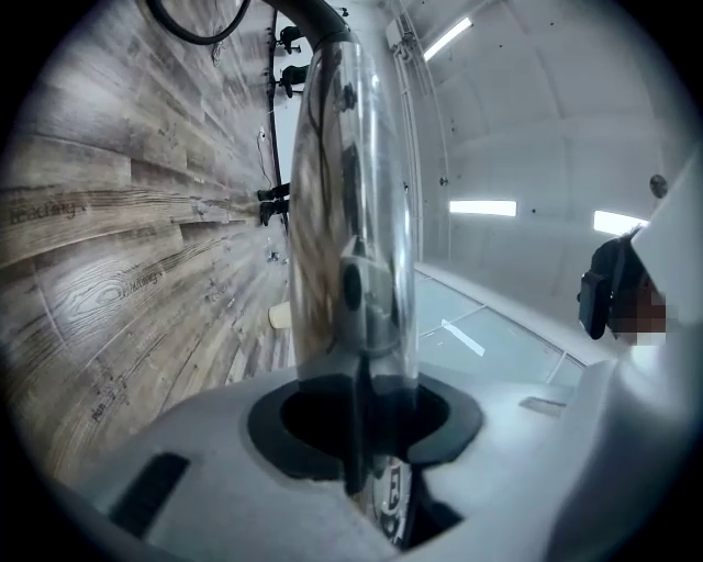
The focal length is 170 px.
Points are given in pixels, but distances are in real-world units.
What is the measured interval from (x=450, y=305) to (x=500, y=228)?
1.899 m

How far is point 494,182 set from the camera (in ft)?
7.786

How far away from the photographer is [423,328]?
177.4 cm

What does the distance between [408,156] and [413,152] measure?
167 mm

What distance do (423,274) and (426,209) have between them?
1577 millimetres

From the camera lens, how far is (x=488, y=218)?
267.3 centimetres

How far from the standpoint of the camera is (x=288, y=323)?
1279 mm

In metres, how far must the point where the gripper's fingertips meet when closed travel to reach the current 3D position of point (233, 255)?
0.893

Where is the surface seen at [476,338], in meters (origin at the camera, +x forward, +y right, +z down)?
(1.490, 1.246, 0.624)

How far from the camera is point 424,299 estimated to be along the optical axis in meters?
2.423

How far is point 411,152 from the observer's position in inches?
123.73

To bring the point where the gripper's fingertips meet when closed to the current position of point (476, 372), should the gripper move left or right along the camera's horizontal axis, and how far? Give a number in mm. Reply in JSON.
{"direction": "right", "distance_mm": 983}

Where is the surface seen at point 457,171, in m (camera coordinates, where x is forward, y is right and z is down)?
(3.101, 2.287, -2.481)

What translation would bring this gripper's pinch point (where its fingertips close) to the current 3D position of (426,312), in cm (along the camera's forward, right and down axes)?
(196.8, 89.6, 37.7)

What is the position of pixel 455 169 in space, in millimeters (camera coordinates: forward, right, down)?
(3138, 2265, -2564)

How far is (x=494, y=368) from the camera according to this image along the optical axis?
3.622ft

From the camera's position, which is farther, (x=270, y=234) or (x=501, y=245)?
(x=501, y=245)

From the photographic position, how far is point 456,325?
68.51 inches

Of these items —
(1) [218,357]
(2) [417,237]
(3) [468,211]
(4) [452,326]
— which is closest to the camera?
(1) [218,357]

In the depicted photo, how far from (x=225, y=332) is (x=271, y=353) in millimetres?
536

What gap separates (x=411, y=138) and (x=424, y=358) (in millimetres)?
4286

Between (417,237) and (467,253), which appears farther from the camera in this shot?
(417,237)

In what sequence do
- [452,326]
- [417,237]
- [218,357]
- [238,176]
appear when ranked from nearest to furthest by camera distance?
[218,357] < [238,176] < [452,326] < [417,237]

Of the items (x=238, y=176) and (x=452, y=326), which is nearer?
(x=238, y=176)

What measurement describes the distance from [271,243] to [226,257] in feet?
2.662

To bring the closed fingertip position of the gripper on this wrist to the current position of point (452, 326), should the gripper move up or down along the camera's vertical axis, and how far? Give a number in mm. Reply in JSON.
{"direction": "down", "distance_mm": 488}

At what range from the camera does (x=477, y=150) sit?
96.78 inches
